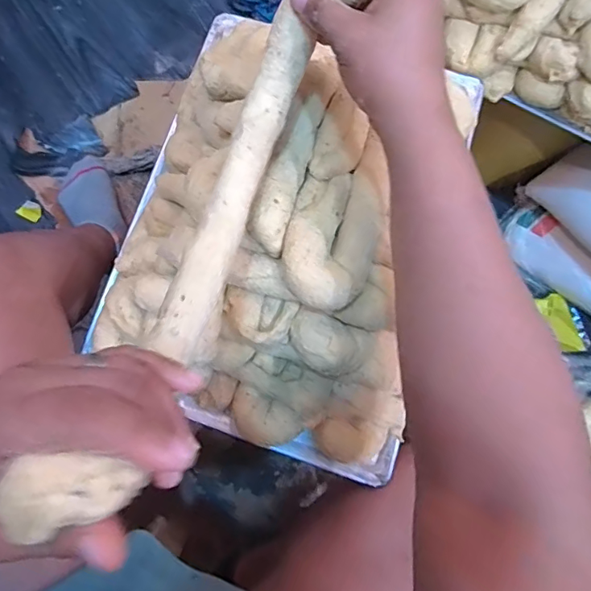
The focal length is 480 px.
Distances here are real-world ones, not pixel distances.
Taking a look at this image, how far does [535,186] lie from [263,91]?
24.38 inches

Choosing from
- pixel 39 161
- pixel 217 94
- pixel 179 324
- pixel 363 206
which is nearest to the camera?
pixel 179 324

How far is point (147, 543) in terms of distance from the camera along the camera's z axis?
425 mm

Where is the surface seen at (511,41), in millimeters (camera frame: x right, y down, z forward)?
(233, -279, 512)

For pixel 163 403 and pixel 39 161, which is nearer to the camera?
pixel 163 403

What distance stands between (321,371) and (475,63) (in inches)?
15.48

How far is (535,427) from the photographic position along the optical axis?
0.269 metres

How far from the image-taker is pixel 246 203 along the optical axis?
0.324 metres

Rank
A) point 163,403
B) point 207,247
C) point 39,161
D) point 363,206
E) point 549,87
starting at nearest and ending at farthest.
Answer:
point 163,403, point 207,247, point 363,206, point 549,87, point 39,161

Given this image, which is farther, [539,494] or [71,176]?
[71,176]

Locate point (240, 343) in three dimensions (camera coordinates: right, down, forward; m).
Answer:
(-0.052, 0.040, 0.433)

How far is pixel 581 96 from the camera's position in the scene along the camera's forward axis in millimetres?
526

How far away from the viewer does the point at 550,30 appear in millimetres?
521

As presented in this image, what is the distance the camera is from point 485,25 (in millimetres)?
527

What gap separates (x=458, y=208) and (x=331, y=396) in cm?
22.8

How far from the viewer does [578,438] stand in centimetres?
27.1

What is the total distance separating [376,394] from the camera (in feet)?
1.490

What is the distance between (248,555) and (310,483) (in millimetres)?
158

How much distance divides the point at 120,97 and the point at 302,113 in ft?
2.095

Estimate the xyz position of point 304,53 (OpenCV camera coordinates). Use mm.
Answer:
(6, -170, 318)

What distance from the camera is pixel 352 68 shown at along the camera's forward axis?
269 mm

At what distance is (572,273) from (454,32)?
451mm

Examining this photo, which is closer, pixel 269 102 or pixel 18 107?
pixel 269 102
